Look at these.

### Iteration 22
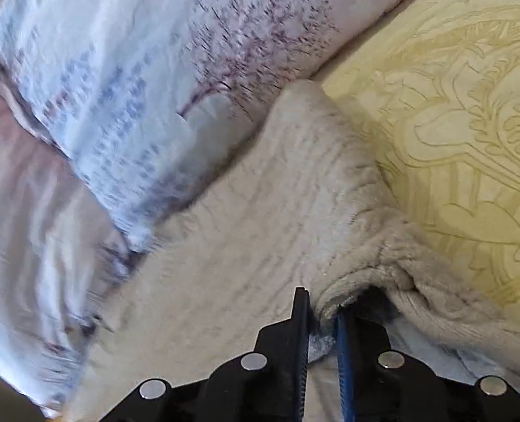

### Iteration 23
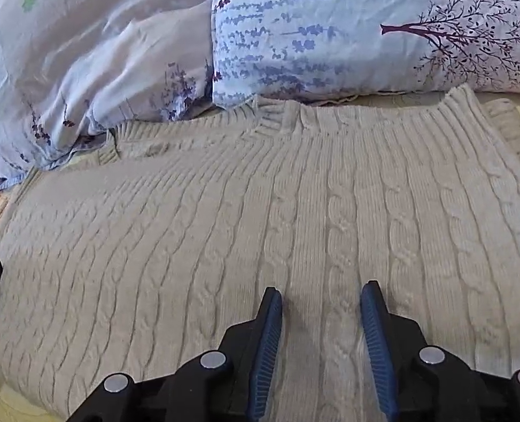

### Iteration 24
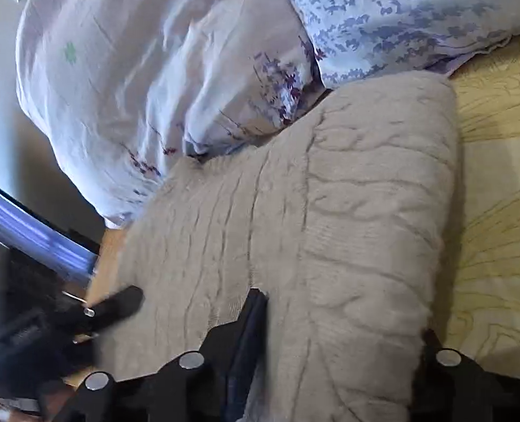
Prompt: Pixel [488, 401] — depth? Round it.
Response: Approximately 5 cm.

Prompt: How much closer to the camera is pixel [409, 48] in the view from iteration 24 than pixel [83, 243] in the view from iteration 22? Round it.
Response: 19 cm.

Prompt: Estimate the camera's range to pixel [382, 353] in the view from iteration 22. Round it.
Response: Approximately 8 cm.

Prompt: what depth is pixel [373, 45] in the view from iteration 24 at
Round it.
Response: Approximately 16 cm.

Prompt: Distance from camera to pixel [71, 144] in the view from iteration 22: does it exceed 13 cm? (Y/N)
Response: Y.

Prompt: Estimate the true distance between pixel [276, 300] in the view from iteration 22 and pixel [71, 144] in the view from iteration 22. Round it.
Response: Approximately 26 cm.

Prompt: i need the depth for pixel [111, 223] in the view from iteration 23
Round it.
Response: Approximately 19 cm.

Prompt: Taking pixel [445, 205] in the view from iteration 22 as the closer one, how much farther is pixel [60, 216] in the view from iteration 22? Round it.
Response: Approximately 22 cm.

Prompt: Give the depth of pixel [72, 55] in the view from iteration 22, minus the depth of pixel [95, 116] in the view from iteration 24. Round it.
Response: -8 cm.

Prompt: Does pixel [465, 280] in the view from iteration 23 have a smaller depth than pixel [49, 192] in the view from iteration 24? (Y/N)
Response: Y.

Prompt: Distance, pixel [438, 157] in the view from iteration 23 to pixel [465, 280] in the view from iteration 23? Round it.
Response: Approximately 8 cm.

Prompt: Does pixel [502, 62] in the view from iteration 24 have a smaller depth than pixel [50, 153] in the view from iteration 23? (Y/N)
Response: Y.

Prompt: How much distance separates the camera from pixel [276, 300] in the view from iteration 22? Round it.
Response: Approximately 15 cm.

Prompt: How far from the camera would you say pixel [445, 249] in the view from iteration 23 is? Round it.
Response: Approximately 11 cm.

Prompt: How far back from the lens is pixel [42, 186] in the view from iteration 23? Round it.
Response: Approximately 29 cm.

